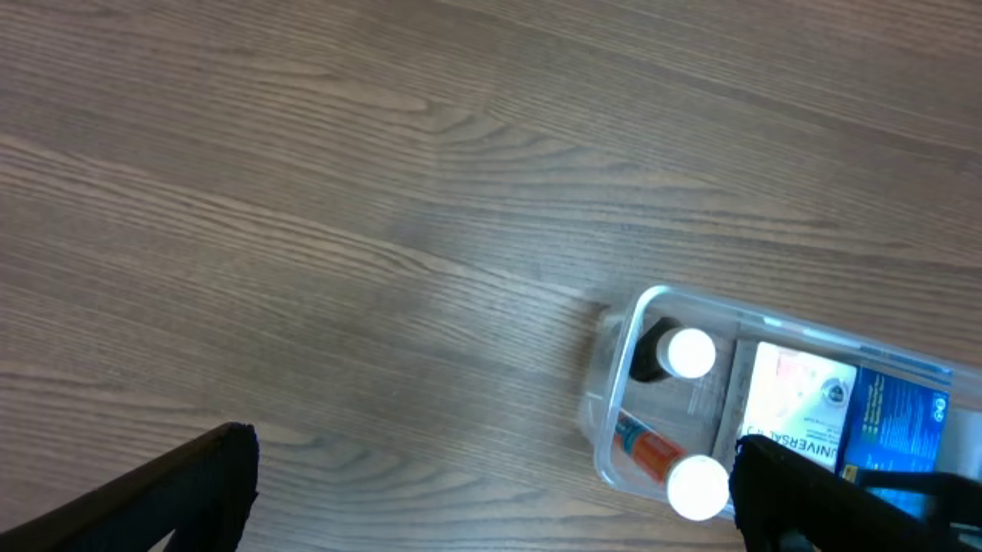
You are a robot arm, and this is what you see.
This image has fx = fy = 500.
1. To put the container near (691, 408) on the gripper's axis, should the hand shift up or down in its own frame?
In the gripper's frame, pointing straight at the container near (691, 408) requires the gripper to move down.
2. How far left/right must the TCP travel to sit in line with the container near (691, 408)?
It comes to 0.164 m right.
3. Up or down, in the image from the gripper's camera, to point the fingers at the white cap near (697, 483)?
The gripper should go down.
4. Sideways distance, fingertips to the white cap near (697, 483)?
0.109 m right to line up with the white cap near (697, 483).
